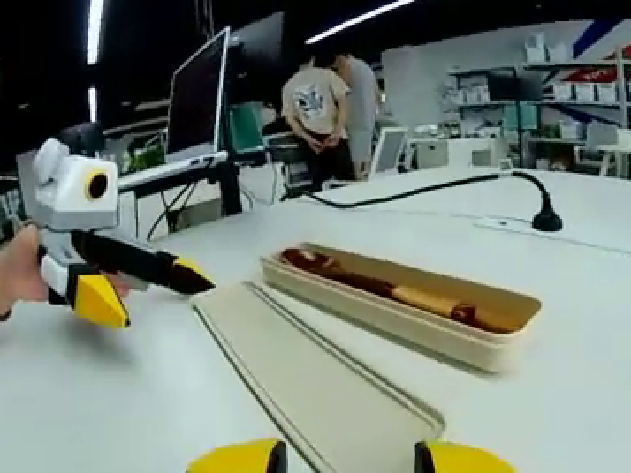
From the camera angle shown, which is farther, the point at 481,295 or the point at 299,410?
the point at 481,295

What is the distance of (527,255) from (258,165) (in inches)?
73.71

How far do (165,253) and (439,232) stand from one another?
0.296 meters

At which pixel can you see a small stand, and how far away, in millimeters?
[543, 217], 357 millimeters

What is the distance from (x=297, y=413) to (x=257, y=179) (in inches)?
79.19

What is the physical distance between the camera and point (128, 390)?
194mm

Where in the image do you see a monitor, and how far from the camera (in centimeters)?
(195,99), 71.8 centimeters

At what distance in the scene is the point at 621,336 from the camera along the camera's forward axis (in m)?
0.159

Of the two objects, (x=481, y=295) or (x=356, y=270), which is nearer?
(x=481, y=295)

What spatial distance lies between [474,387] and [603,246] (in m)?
0.265

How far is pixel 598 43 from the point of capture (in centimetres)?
322.6

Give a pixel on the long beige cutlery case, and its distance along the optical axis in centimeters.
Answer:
(402, 307), 20.1 centimeters

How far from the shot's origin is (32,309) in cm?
37.4

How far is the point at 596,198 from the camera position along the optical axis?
497mm

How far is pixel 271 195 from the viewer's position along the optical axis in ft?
6.885

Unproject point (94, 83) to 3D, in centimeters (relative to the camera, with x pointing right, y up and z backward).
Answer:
(-322.2, 227.3, -440.7)

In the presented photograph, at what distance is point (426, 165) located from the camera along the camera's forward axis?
3.291 metres

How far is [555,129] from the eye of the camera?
12.841ft

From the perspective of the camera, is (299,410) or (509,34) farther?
(509,34)

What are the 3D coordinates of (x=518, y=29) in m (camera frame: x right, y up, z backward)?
(2.628, 2.914, -3.941)
